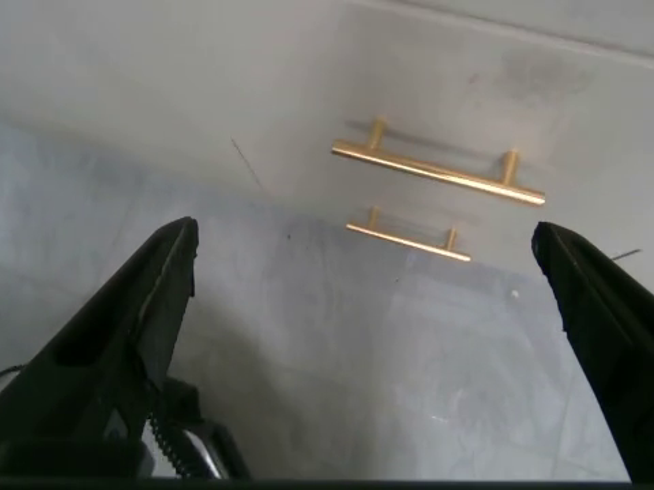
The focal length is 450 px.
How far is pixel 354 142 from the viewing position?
32.0cm

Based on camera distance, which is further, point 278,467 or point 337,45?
point 278,467

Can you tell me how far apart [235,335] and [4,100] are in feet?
1.446

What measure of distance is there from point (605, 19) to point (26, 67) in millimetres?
446

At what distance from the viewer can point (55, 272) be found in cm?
79.5

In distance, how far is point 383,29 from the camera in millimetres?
204

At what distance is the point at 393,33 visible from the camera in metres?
0.205

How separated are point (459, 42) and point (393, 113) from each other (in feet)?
0.250

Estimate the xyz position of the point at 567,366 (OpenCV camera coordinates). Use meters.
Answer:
(0.359, 0.183, 0.656)

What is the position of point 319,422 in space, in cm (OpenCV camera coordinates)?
(-1.2, 27.2, 68.0)

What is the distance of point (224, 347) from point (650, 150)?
2.097 ft

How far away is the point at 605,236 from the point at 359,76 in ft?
0.770

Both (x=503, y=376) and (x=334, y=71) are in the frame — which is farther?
(x=503, y=376)

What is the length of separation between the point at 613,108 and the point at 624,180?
71mm

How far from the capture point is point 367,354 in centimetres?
68.9

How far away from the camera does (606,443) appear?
627mm

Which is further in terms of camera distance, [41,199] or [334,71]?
[41,199]

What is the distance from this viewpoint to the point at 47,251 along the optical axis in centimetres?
80.5

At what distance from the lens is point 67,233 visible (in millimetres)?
808

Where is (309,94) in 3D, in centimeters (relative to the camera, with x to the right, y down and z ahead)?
(-1.1, -9.4, 27.9)

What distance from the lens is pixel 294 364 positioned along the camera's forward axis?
701 millimetres
